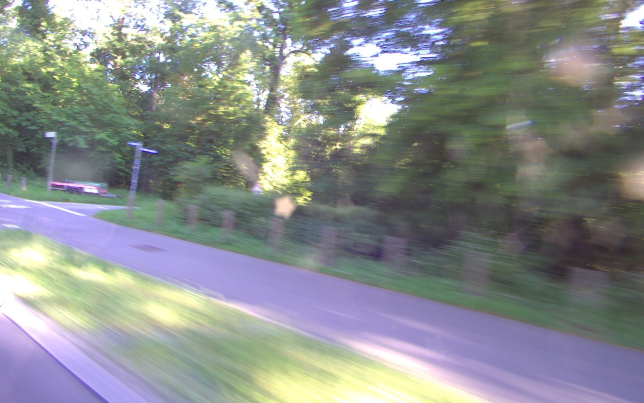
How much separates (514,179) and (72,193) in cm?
2248

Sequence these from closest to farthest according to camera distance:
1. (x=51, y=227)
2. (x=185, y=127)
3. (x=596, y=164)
(x=596, y=164)
(x=51, y=227)
(x=185, y=127)

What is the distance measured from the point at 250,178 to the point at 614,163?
93.1ft

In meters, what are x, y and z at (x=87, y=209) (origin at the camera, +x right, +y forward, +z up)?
(-10.72, 15.02, 0.04)

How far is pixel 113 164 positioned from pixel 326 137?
75.5 feet

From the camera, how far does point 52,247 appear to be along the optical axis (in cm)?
677

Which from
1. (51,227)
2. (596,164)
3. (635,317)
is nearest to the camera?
(635,317)

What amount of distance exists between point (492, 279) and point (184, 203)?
992 cm

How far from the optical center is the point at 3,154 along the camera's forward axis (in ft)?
81.5

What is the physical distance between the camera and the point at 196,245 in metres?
9.01

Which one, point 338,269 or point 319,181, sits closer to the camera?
point 338,269

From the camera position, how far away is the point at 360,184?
31.4ft

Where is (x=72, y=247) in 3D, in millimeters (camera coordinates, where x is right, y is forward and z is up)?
(-5529, 7303, -773)

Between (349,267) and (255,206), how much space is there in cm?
413

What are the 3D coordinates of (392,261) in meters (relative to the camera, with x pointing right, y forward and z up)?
(1.43, 6.82, -1.00)

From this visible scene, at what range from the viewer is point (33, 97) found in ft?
79.5

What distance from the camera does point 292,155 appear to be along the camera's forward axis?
10.9 metres

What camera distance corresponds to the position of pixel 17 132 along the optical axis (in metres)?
24.5

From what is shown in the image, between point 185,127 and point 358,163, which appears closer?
point 358,163

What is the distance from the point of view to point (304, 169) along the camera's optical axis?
9949 mm

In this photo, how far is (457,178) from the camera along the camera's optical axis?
19.5 feet

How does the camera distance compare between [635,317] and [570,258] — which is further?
[570,258]

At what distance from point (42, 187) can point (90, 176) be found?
3576 mm
